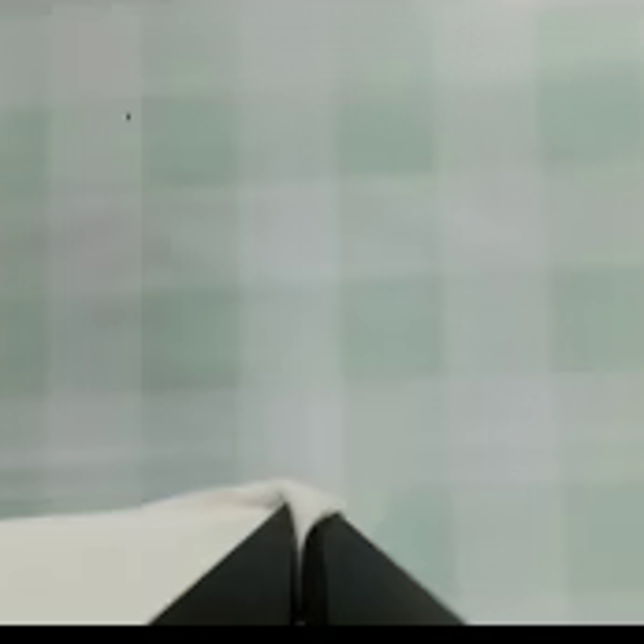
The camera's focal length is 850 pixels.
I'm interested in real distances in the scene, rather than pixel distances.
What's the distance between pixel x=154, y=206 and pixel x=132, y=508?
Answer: 11.9 cm
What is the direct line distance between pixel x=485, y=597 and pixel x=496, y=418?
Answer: 6.5 cm
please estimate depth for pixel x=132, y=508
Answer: 32.2 cm
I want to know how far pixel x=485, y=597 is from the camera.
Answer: 30.7 cm
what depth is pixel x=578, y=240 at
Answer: 32.5 cm
